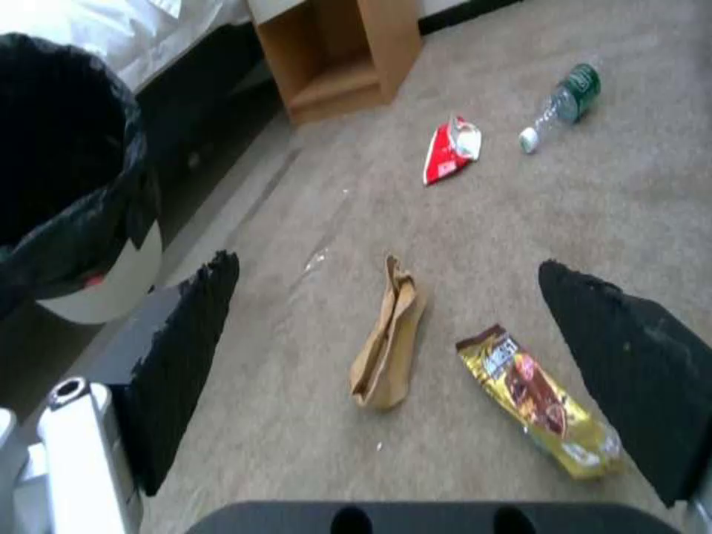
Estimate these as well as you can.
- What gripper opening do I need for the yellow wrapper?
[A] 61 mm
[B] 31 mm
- [A] 61 mm
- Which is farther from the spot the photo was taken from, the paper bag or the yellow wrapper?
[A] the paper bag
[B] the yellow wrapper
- [A] the paper bag
